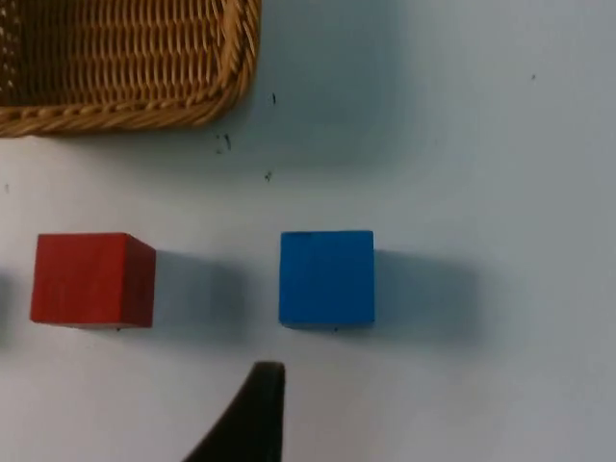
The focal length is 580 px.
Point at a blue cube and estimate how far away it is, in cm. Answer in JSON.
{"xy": [325, 277], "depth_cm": 30.3}
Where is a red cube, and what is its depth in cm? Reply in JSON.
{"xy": [92, 279], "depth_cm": 31.4}
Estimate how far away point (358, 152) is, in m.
0.370
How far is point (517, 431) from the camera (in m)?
0.328
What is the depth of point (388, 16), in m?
0.387
